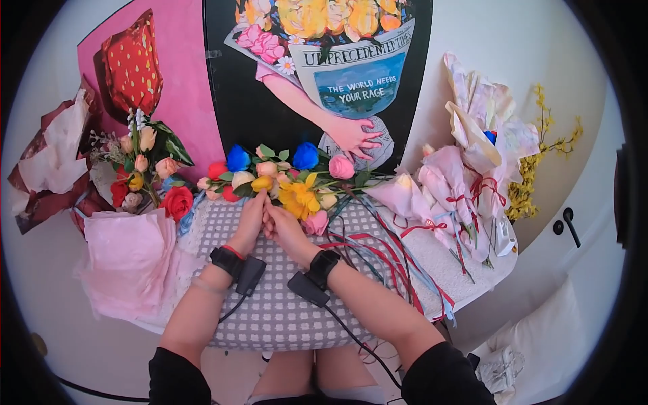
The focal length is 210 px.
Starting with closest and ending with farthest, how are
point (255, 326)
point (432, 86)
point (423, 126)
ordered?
point (255, 326) < point (432, 86) < point (423, 126)

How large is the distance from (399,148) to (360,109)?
0.543ft

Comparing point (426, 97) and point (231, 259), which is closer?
point (231, 259)

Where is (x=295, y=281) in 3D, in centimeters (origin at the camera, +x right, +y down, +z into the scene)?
(-3.3, 13.8, 31.8)

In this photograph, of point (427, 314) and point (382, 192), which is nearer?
point (427, 314)

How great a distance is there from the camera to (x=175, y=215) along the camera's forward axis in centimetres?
40.1

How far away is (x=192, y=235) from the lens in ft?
1.326

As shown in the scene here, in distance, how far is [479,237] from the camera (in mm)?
370

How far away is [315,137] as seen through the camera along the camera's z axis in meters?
0.467

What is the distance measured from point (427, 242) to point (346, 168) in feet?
0.826

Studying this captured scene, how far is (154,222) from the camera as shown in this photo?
0.328 meters

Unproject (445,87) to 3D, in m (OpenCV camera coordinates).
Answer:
(0.333, -0.280, 0.396)

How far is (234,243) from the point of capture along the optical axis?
338 millimetres

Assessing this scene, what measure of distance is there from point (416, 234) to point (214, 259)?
418 millimetres

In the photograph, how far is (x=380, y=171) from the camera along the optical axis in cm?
55.1

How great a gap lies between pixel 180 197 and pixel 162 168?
113 mm

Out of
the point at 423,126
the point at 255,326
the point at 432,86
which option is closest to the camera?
the point at 255,326

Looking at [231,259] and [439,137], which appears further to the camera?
[439,137]

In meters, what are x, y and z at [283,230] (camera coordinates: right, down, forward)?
(-0.055, 0.056, 0.346)

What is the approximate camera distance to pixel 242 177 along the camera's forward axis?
0.441 meters

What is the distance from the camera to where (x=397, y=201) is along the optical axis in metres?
0.442

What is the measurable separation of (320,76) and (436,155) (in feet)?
1.078

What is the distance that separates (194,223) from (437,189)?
1.898ft
